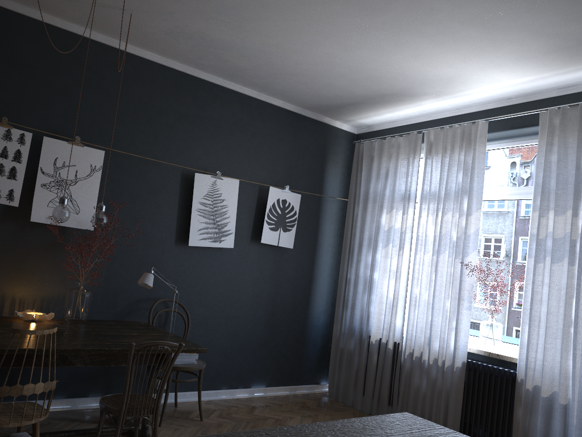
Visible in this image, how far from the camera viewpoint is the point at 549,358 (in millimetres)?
3600

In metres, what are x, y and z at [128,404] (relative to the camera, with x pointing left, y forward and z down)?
(0.93, 2.88, 1.02)

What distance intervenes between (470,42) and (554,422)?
2.71m

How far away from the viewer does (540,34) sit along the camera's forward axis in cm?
324

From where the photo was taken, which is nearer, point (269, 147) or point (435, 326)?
point (435, 326)

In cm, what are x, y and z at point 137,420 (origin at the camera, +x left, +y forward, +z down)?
(98, 320, 123)

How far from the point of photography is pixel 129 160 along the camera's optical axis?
4.27 meters

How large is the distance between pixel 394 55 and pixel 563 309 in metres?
2.23

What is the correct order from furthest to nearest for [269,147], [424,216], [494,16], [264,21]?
[269,147] > [424,216] > [264,21] > [494,16]

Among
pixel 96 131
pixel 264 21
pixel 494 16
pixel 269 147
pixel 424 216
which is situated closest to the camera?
pixel 494 16

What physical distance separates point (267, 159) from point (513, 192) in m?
2.33

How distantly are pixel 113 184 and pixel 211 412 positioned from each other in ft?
6.93

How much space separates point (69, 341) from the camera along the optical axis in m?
3.00

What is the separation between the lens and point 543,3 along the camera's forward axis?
2890 mm

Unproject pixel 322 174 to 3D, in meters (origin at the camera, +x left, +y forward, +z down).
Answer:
(-0.35, 5.57, -0.58)

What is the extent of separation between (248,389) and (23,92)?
3.29 meters

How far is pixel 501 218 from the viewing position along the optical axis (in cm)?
451

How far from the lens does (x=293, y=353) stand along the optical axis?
5.35m

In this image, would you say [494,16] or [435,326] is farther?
[435,326]

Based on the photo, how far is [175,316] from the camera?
4.54 meters

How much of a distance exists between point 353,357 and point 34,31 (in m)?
4.03

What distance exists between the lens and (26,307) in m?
3.81

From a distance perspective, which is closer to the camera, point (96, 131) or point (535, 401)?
point (535, 401)
